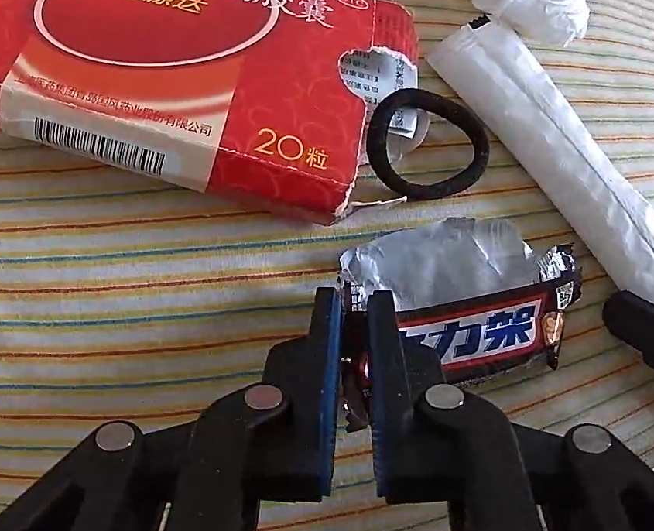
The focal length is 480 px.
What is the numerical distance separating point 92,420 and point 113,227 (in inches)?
2.18

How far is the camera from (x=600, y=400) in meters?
0.147

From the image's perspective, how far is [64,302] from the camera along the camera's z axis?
4.72 inches

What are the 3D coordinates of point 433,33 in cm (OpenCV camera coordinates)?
(4.1, -8.8, 16.5)

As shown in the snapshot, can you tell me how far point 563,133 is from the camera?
14.8cm

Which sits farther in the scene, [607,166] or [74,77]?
[607,166]

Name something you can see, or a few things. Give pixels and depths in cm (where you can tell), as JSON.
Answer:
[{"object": "dark candy wrapper", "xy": [473, 314], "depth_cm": 12.8}, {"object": "black hair tie", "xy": [429, 144]}, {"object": "torn red medicine box", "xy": [148, 59], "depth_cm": 10.9}]

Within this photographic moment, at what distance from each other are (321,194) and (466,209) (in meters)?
0.055

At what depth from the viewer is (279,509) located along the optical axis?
12.2cm

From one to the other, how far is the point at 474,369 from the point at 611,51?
0.175m

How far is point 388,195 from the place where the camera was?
0.146 metres

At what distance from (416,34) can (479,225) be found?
7.0 centimetres

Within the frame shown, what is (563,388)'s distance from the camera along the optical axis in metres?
0.145

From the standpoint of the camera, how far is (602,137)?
17.1 cm

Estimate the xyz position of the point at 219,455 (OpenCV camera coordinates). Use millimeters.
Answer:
(-17, 30, 70)

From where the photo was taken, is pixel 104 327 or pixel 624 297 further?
pixel 624 297

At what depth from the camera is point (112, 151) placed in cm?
10.7

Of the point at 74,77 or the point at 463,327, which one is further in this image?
the point at 463,327
